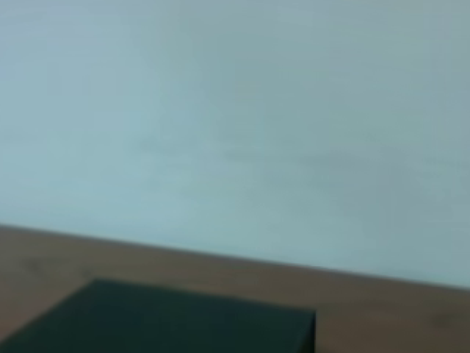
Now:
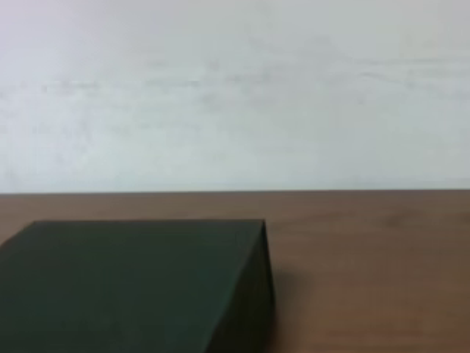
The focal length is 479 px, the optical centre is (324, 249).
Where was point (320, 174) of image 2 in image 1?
[369, 260]
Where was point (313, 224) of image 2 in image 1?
[357, 311]
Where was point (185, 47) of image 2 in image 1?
[260, 127]
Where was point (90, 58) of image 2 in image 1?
[171, 125]
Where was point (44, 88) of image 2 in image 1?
[124, 146]
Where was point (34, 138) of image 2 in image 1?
[105, 189]
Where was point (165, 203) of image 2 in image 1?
[215, 267]
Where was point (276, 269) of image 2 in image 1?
out of view
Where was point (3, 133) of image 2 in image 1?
[79, 180]
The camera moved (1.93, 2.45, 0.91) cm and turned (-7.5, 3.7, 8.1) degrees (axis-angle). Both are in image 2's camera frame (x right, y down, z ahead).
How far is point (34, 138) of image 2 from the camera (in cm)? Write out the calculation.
Same point in image 1: (105, 189)
Lens distortion: small
Corrected for the turn = (105, 189) rotated by (7.5, -3.7, -8.1) degrees = (50, 157)
Parallax in y = 157 - 138 = 19 px
Pixels from centre = 157 - 249 = -92 px
Depth = (focal length * move down - pixels from centre * move ahead) / parallax = (479 * 2.45 - (-92) * 0.91) / 19 = (1173.55 - (-83.72)) / 19 = 1257.27 / 19 = 66.2 cm
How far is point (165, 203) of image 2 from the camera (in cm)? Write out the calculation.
Same point in image 1: (215, 267)
Lens distortion: small
Corrected for the turn = (215, 267) rotated by (7.5, -3.7, -8.1) degrees = (181, 222)
Parallax in y = 222 - 203 = 19 px
Pixels from centre = 222 - 249 = -27 px
Depth = (focal length * move down - pixels from centre * move ahead) / parallax = (479 * 2.45 - (-27) * 0.91) / 19 = (1173.55 - (-24.57)) / 19 = 1198.12 / 19 = 63.1 cm
